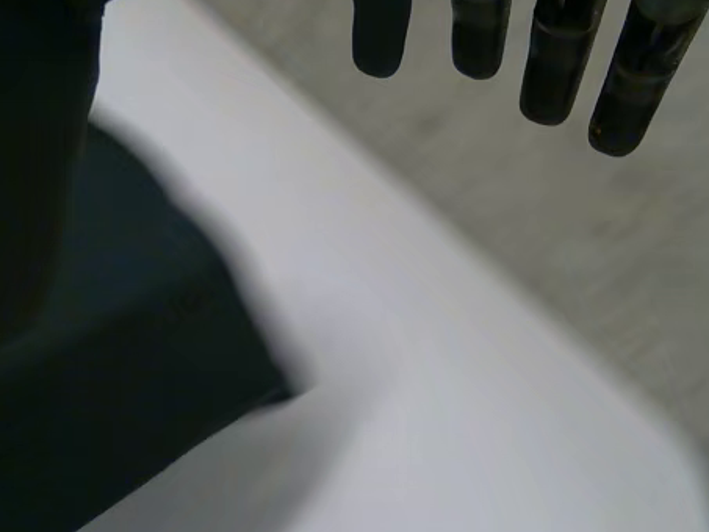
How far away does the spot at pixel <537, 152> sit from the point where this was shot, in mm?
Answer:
It's 610 mm away.
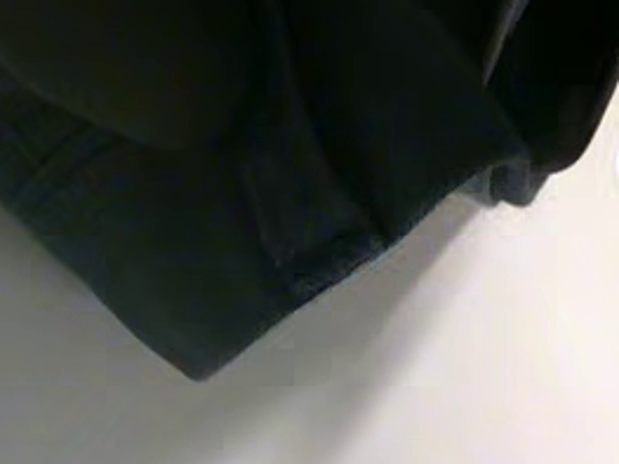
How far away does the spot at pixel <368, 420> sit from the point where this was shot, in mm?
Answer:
It's 223 mm away.
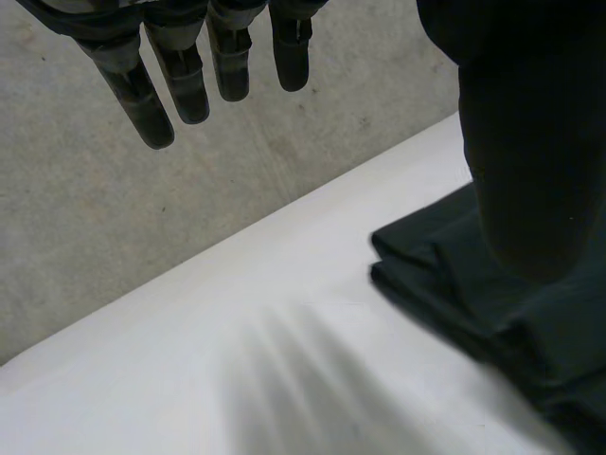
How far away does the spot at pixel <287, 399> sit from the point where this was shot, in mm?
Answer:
It's 257 mm away.
